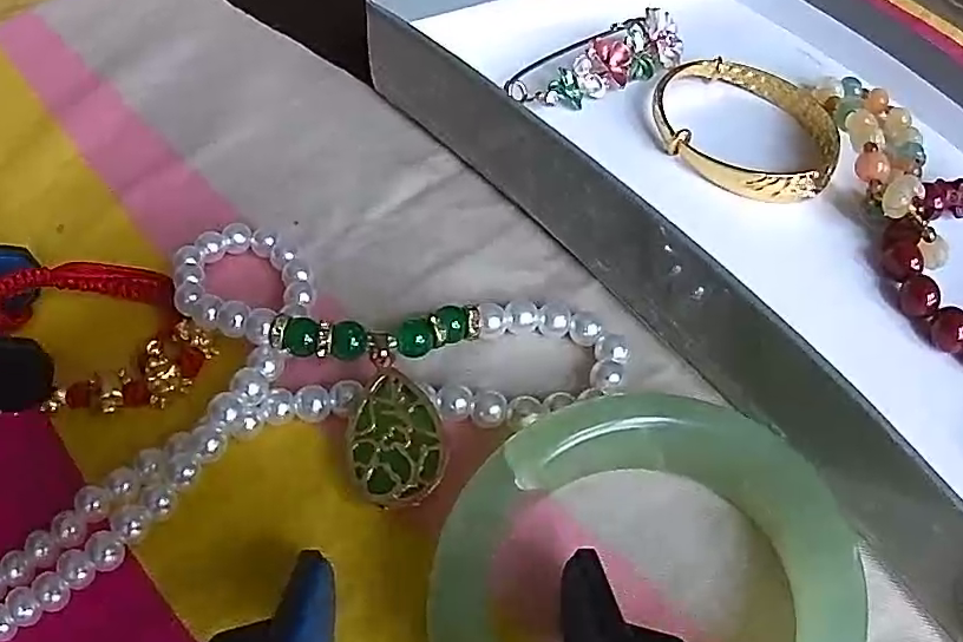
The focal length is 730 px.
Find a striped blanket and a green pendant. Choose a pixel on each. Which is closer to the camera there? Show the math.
Striped blanket: at (174, 98), depth ~ 22.0 cm
Green pendant: at (395, 450), depth ~ 13.9 cm
Depths: 13.9 < 22.0
Answer: green pendant
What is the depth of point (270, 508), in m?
0.141
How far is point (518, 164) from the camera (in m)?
0.171
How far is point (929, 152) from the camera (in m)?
0.204
